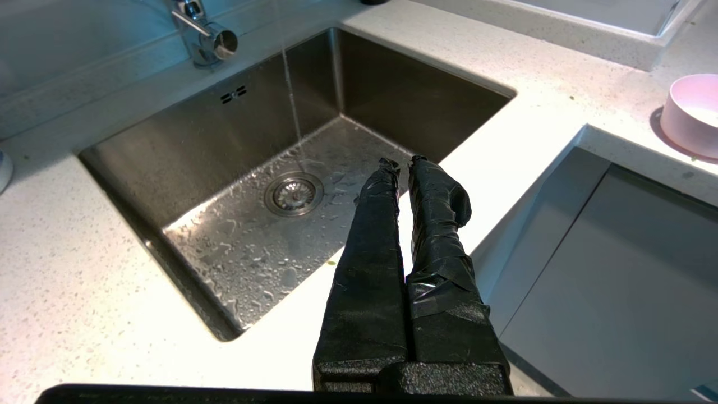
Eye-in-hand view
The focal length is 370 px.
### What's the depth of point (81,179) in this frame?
Around 447 mm

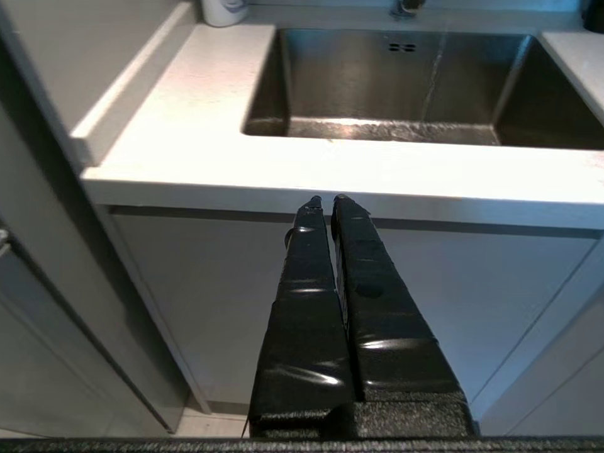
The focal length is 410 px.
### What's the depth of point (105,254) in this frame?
Around 656 mm

